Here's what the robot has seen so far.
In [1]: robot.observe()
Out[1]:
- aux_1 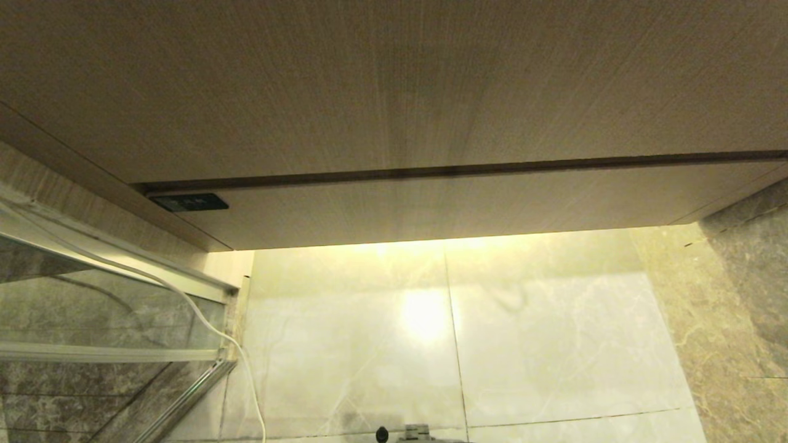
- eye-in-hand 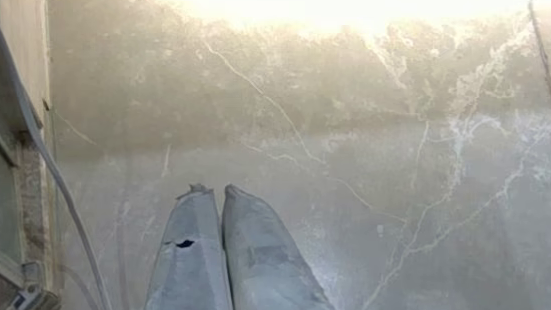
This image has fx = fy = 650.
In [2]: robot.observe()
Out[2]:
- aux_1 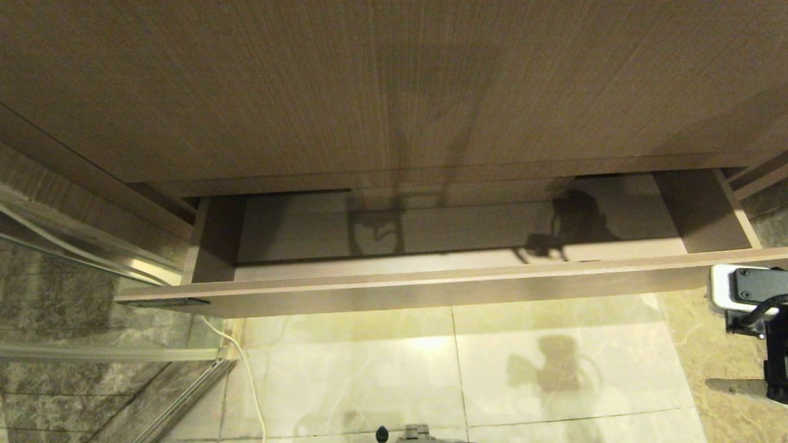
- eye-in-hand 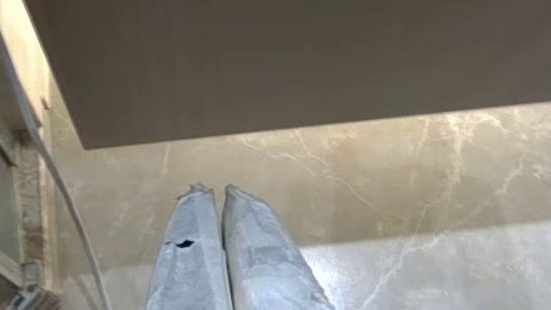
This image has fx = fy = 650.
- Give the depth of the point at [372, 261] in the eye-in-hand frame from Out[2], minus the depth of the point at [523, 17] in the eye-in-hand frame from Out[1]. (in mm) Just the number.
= -100
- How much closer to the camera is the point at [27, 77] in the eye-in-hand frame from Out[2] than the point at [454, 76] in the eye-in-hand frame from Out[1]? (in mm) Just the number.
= 117
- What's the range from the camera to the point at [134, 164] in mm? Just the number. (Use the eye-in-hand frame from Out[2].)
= 548
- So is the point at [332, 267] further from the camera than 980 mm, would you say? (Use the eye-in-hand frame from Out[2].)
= nope
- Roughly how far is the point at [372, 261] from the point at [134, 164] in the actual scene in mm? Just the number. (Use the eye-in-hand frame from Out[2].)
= 214
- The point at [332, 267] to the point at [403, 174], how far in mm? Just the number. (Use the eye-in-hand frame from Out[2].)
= 102
